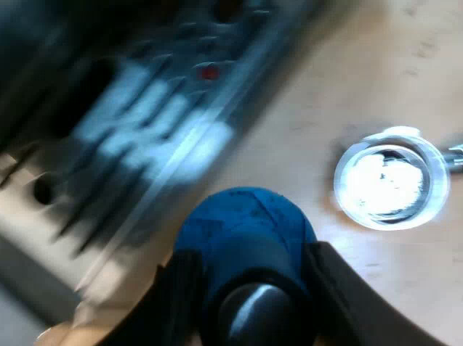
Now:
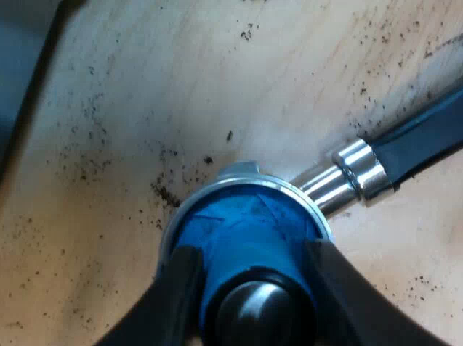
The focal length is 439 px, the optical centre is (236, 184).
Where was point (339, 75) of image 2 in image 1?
[449, 118]
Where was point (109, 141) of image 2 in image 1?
[319, 126]
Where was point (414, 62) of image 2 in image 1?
out of view
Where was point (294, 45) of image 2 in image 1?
[427, 98]
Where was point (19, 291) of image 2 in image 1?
hidden
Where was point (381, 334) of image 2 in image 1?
on the gripper
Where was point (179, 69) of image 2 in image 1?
[363, 98]
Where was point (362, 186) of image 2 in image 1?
[457, 168]
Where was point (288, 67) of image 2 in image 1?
[422, 108]
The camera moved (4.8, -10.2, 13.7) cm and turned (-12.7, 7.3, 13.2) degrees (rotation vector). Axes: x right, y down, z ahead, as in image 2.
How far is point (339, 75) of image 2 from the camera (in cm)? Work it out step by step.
Same point in image 1: (449, 118)
Lens distortion: small
With the camera's turn undone = (449, 118) rotated by (12.7, -7.3, -13.2) degrees = (364, -23)
Shift in y = -23 − 75 = -98 px
Pixels from centre = -23 − 184 = -207 px
Depth = (focal length × move down − pixels from centre × move ahead) ÷ shift = (439 × (-10.2) − (-207) × 13.7) ÷ (-98) = (-4477.8 − (-2835.9)) ÷ (-98) = -1641.9 ÷ (-98) = 16.8 cm
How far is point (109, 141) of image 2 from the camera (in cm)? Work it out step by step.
Same point in image 1: (319, 126)
Lens distortion: small
With the camera's turn undone = (319, 126) rotated by (12.7, -7.3, -13.2) degrees = (238, 12)
Shift in x = 238 − 109 = 129 px
Pixels from centre = 238 − 236 = 2 px
Depth = (focal length × move right − pixels from centre × move ahead) ÷ shift = (439 × 4.8 − 2 × 13.7) ÷ 129 = (2107.2 − 27.4) ÷ 129 = 2079.8 ÷ 129 = 16.1 cm
